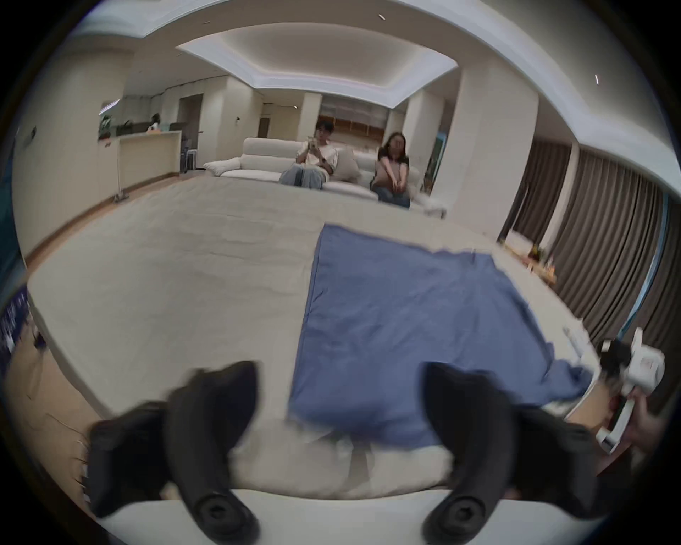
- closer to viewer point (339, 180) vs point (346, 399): Point (346, 399)
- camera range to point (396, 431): 16.1 cm
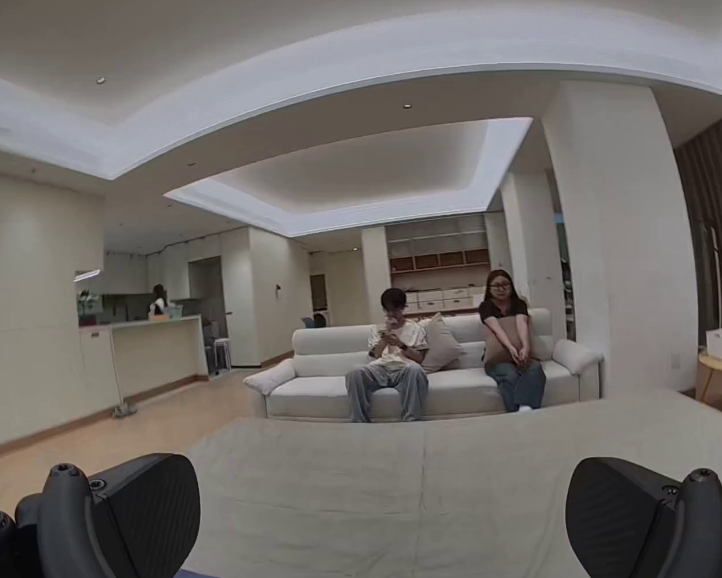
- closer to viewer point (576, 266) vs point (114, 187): Point (576, 266)
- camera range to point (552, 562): 38.2 cm
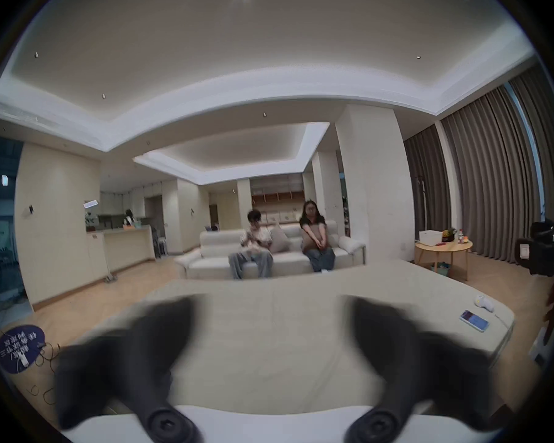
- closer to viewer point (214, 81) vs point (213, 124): Point (214, 81)
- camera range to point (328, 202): 399.9 cm
